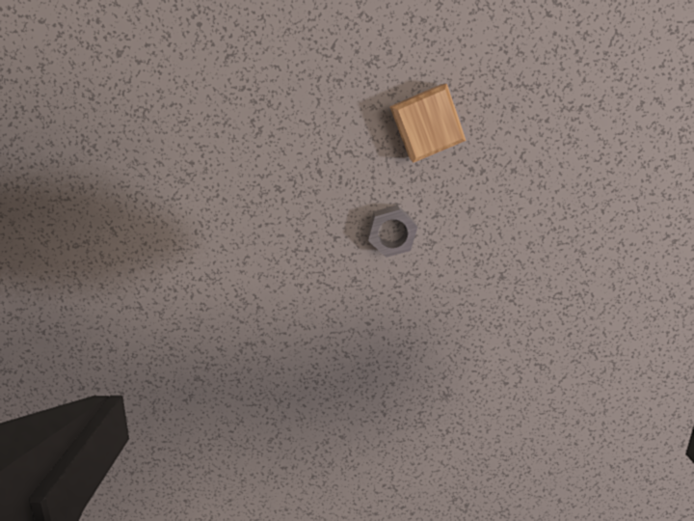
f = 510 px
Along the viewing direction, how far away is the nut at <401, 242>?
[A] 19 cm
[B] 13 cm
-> [A] 19 cm
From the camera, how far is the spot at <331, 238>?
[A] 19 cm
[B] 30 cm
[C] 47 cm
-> [A] 19 cm
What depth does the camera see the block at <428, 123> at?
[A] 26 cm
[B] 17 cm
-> [B] 17 cm
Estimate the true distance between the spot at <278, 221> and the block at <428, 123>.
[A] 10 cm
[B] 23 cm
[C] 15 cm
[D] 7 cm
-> [D] 7 cm
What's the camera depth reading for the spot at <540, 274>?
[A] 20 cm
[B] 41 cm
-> [A] 20 cm
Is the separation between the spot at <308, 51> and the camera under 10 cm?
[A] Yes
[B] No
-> [B] No
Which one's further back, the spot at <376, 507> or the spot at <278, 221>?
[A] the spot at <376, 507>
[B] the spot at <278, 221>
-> [A] the spot at <376, 507>
